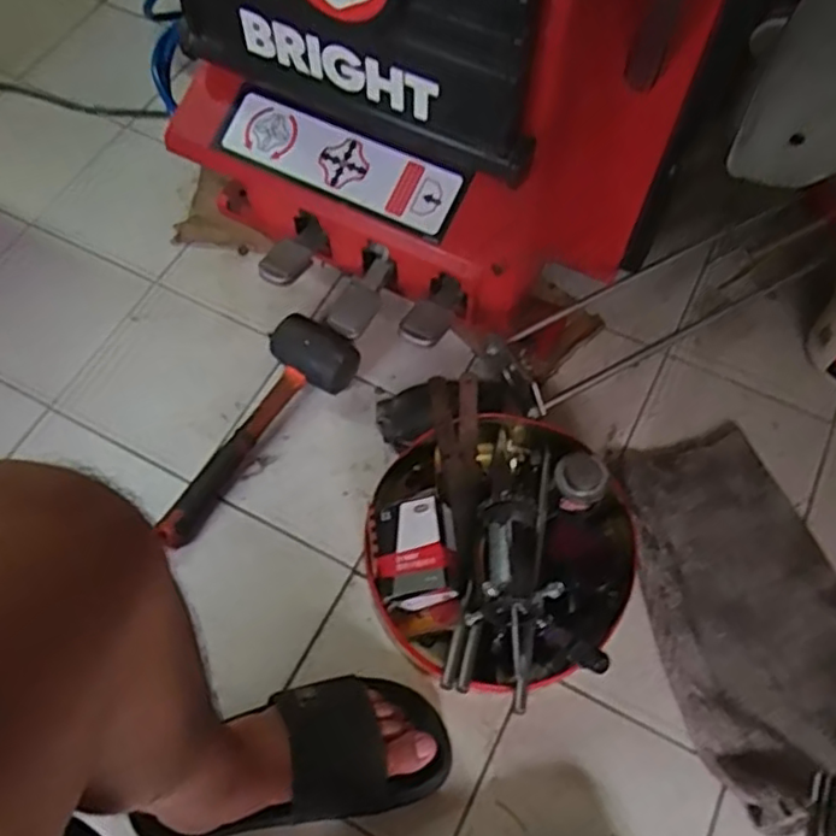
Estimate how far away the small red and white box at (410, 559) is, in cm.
69.9
